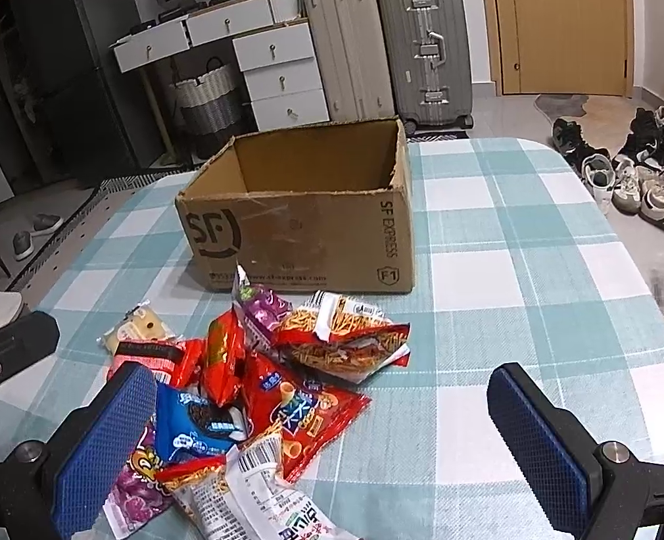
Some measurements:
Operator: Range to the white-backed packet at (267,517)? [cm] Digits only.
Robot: 19.9
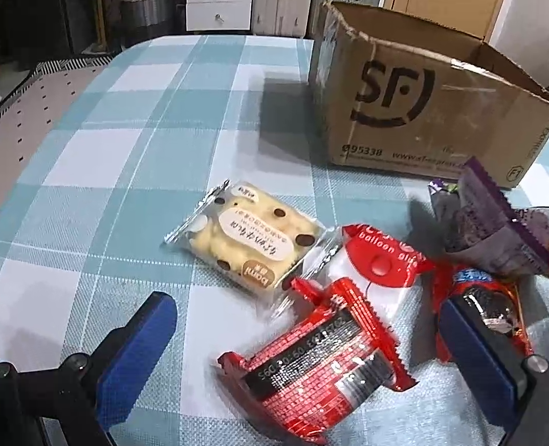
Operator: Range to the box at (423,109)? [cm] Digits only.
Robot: 21.7
